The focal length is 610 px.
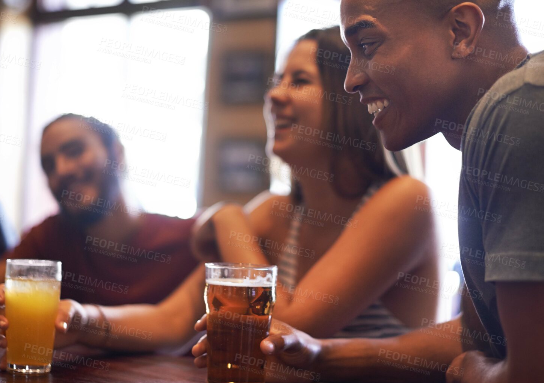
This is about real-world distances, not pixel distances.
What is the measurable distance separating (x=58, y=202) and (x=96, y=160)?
189mm

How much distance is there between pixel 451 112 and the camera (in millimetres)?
972

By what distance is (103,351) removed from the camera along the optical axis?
53.9 inches

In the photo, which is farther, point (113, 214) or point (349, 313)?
point (113, 214)

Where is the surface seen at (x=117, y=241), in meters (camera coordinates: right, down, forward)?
(-0.51, 0.17, 2.03)

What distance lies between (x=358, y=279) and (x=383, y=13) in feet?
1.77

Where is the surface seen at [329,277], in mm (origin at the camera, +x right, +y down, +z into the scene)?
(117, 174, 1250)

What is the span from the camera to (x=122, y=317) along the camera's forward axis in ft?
4.81

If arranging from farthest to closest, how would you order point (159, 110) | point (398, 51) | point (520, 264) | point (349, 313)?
point (159, 110)
point (349, 313)
point (398, 51)
point (520, 264)

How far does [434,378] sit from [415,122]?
479 mm

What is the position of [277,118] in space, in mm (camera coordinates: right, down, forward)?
(14, -188, 1587)

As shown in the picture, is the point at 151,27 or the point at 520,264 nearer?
the point at 520,264

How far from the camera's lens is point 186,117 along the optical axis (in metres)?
5.51

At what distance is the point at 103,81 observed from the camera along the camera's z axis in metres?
6.04

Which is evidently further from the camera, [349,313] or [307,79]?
[307,79]

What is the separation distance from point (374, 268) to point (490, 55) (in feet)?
1.64

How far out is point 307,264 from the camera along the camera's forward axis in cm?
160

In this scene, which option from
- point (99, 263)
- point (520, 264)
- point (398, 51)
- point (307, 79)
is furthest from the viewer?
point (99, 263)

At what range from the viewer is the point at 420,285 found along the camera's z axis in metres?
1.43

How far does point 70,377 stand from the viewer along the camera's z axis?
1.07m

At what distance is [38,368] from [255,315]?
16.7 inches

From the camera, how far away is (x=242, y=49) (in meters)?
5.02

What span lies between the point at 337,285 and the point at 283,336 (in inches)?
12.3
